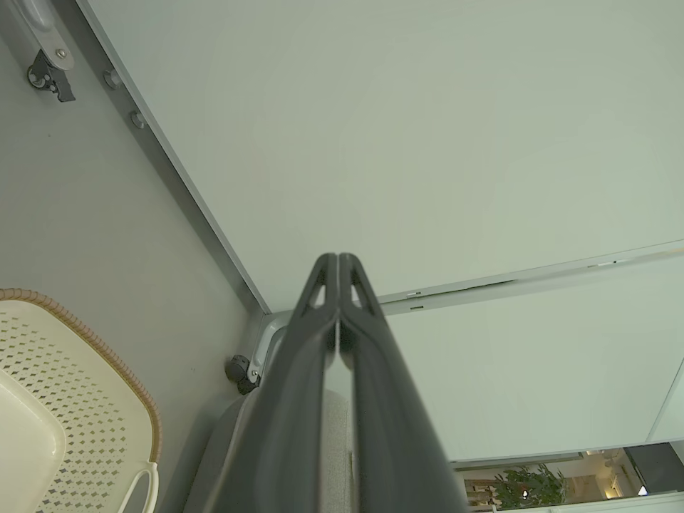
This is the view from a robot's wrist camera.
Please tell me the depth of the basket at pixel (13, 400) as seen from the camera.
a) 40.2 cm
b) 64.4 cm
c) 25.1 cm
d) 15.7 cm
Answer: a) 40.2 cm
Please tell me the depth of the spot at (487, 85) as seen from the camera.
a) 59.8 cm
b) 37.8 cm
c) 150.3 cm
d) 94.8 cm
Answer: a) 59.8 cm
Please tell me the depth of the spot at (638, 302) as seen from the camera.
a) 88.1 cm
b) 127.7 cm
Answer: a) 88.1 cm
Please tell me the depth of the spot at (613, 152) as seen from the camera.
a) 106.9 cm
b) 65.6 cm
c) 24.7 cm
d) 40.2 cm
Answer: b) 65.6 cm
Please tell me the depth of the spot at (356, 30) as seen from the camera.
a) 195.6 cm
b) 104.4 cm
c) 55.7 cm
d) 366.6 cm
Answer: c) 55.7 cm
Please tell me the depth of the spot at (91, 315) as seen from the camera.
a) 96.1 cm
b) 53.8 cm
Answer: b) 53.8 cm
quick q: the spot at (469, 380) under 180 cm from the cam?
a) Yes
b) No
Answer: a) Yes
From where this photo was taken, how far away is the spot at (672, 413)?
a) 115.9 cm
b) 61.8 cm
Answer: a) 115.9 cm
